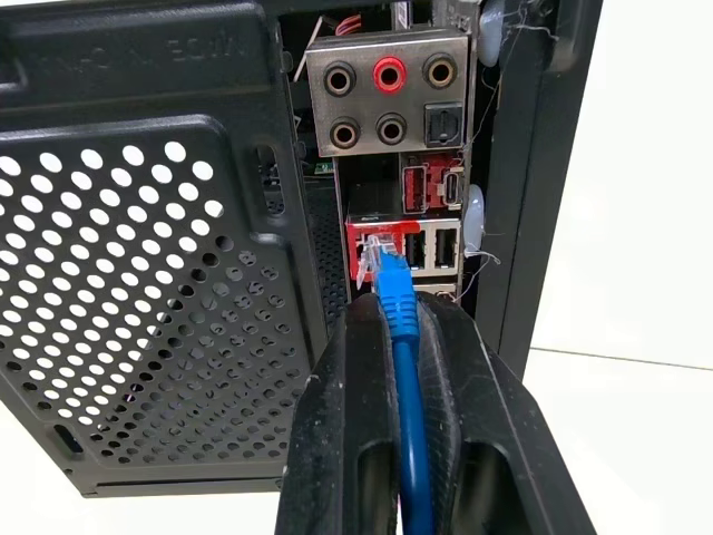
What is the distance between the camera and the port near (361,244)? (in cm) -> 12.5 cm
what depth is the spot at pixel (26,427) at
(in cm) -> 16.8 cm
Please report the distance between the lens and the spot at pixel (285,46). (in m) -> 0.099 m
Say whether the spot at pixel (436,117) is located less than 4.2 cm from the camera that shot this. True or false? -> False
